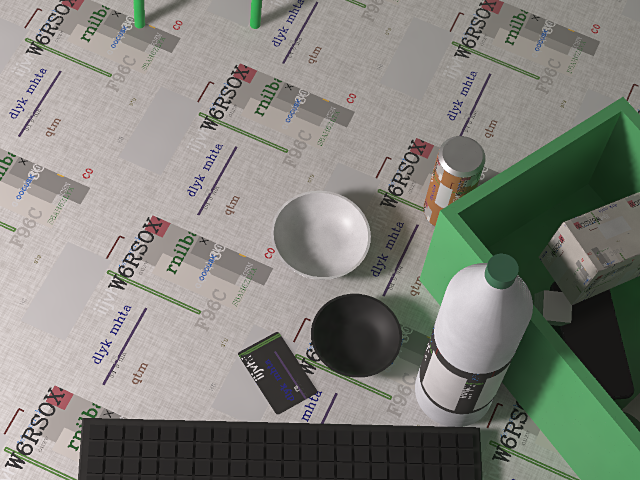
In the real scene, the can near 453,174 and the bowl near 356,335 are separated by 21 cm, point to point.
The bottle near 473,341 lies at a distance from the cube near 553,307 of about 21 cm.
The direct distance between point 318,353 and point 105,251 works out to 28 cm.
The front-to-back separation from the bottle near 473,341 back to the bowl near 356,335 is 24 cm.
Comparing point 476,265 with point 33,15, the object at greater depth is point 33,15.
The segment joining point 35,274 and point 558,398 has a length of 60 cm.
